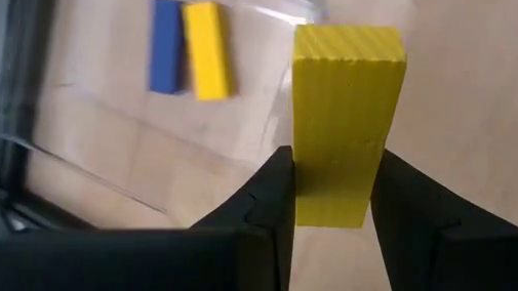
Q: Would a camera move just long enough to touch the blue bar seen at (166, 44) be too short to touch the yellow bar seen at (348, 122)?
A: No.
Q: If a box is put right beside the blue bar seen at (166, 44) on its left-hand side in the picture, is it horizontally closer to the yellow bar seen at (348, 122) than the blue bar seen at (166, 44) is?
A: No.
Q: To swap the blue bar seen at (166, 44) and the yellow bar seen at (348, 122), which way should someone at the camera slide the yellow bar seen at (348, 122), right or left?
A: Left.
